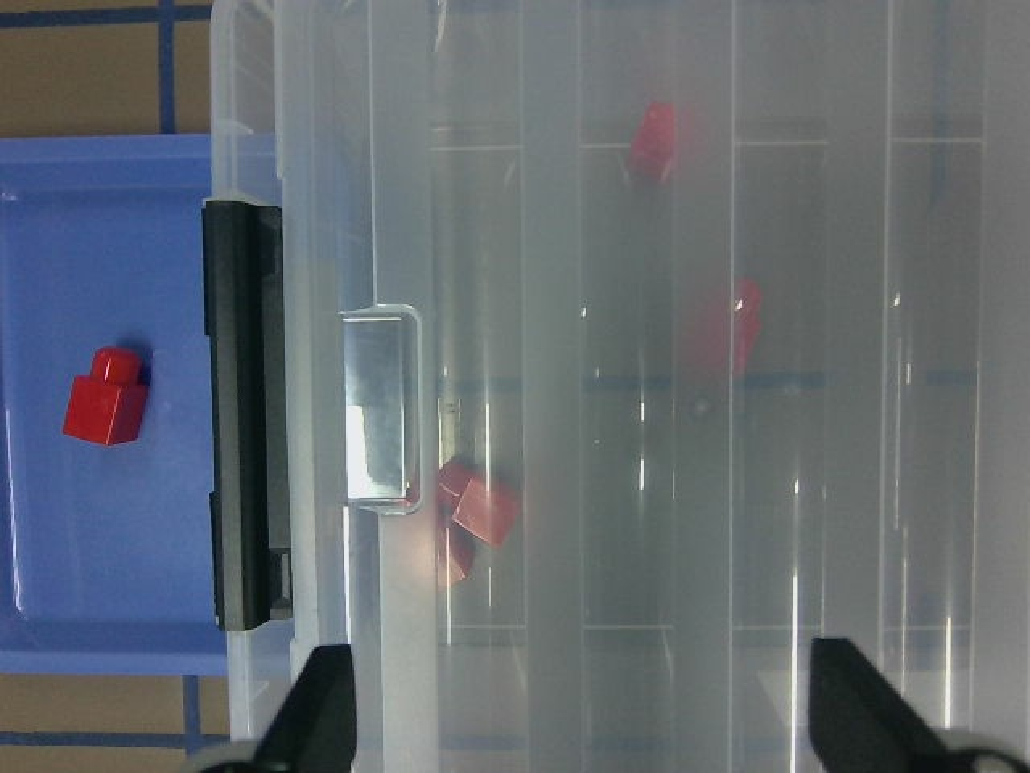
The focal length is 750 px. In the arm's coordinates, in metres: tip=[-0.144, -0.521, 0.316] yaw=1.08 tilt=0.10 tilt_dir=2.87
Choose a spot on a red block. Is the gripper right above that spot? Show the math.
Red block: at (108, 398)
Where the gripper would land: (554, 472)
Offset right in the image ~ -0.268 m
Offset up in the image ~ 0.052 m
Image right, in the arm's axes = (cos(yaw), sin(yaw)) = (cos(1.08), sin(1.08)) = (0.471, 0.882)
Image up, in the arm's axes = (-sin(yaw), cos(yaw)) = (-0.882, 0.471)
Move = offset right * image right + offset up * image up = -0.268 * (0.471, 0.882) + 0.052 * (-0.882, 0.471) = (-0.172, -0.212) m
New position = tip + move = (-0.144, -0.521) + (-0.172, -0.212) = (-0.316, -0.733) m
Length of the move = sqrt((-0.172)**2 + (-0.212)**2) = 0.273 m
Lined up (within 0.02 m)? 0.273 >= 0.02, so no
